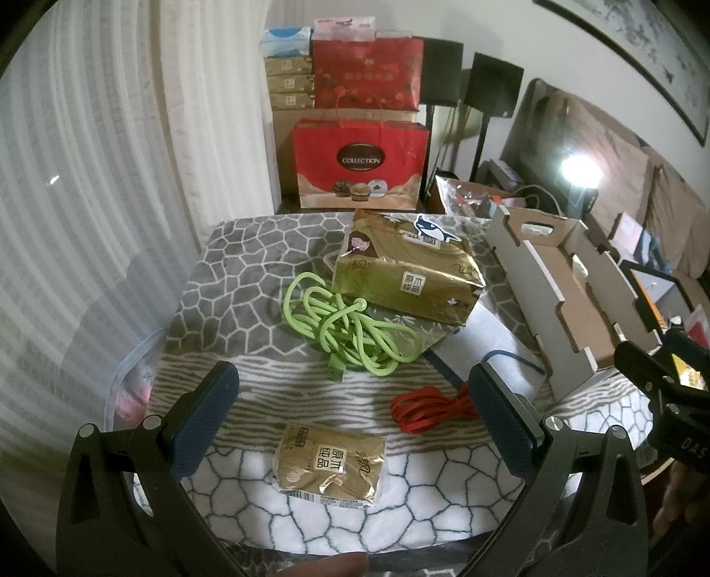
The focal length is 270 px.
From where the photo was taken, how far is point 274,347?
24.4cm

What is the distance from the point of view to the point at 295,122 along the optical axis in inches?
23.65

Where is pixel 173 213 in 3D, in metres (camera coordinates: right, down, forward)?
(-0.280, -0.114, 0.351)

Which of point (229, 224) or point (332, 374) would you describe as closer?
point (332, 374)

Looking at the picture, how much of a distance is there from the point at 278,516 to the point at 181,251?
1.375ft

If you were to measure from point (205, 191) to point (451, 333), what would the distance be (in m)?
0.38

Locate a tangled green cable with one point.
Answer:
(351, 329)

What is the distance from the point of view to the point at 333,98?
0.58 m

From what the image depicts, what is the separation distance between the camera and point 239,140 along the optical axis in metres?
0.42

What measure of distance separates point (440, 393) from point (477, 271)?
110mm

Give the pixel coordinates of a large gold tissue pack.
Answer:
(408, 271)

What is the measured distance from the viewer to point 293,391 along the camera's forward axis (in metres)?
0.21

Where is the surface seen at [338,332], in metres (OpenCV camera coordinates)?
(-0.011, 0.037, 0.220)

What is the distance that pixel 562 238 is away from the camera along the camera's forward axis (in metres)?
0.35

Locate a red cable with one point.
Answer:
(426,406)

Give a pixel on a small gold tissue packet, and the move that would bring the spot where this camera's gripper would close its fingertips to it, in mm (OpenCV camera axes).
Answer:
(331, 464), offset (-14, 82, 22)

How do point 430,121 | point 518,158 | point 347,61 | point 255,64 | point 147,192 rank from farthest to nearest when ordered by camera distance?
point 518,158 > point 430,121 > point 347,61 > point 255,64 > point 147,192

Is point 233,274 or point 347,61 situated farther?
point 347,61

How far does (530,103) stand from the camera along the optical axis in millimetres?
747

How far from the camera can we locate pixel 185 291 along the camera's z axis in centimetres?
28.8

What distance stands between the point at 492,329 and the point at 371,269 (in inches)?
5.73
